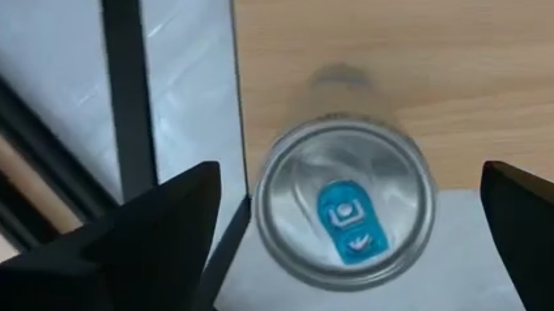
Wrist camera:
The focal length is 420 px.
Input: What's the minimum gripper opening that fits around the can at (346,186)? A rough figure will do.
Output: 5 cm
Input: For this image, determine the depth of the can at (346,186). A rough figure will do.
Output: 11 cm
